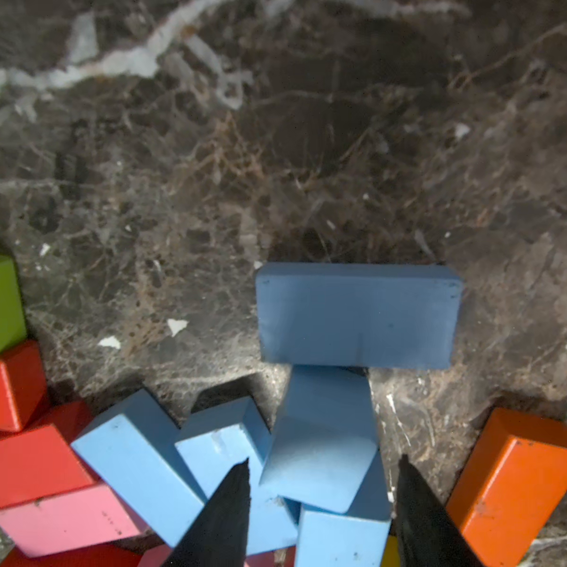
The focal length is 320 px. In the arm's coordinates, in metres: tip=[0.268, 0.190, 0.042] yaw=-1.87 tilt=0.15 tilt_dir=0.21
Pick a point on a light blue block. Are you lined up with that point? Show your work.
Light blue block: at (323, 433)
Where the gripper would land: (323, 469)
Error right in the picture: about -0.001 m
Error up in the picture: about 0.012 m
Picture right, in the arm's axes = (cos(yaw), sin(yaw)) = (cos(-1.87), sin(-1.87)) = (-0.295, -0.956)
Picture up, in the arm's axes = (-sin(yaw), cos(yaw)) = (0.956, -0.295)
Move = error right * picture right + error up * picture up = -0.001 * (-0.295, -0.956) + 0.012 * (0.956, -0.295) = (0.012, -0.003) m
New position = tip + move = (0.268, 0.190) + (0.012, -0.003) = (0.280, 0.187) m
Length of the move = sqrt(0.012^2 + (-0.003)^2) = 0.012 m
Lined up (within 0.02 m)? 0.012 < 0.02, so yes
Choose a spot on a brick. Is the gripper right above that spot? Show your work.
Brick: at (528, 457)
Where the gripper would land: (323, 469)
Error right in the picture: about 0.069 m
Error up in the picture: about -0.008 m (measured in the arm's xy plane; from this camera angle, the point appears above the landing spot)
Picture right, in the arm's axes = (cos(yaw), sin(yaw)) = (cos(-1.87), sin(-1.87)) = (-0.295, -0.956)
Picture up, in the arm's axes = (-sin(yaw), cos(yaw)) = (0.956, -0.295)
Move = error right * picture right + error up * picture up = 0.069 * (-0.295, -0.956) + (-0.008) * (0.956, -0.295) = (-0.028, -0.064) m
New position = tip + move = (0.268, 0.190) + (-0.028, -0.064) = (0.240, 0.126) m
Length of the move = sqrt((-0.028)^2 + (-0.064)^2) = 0.070 m
Lined up (within 0.02 m)? 0.070 >= 0.02, so no
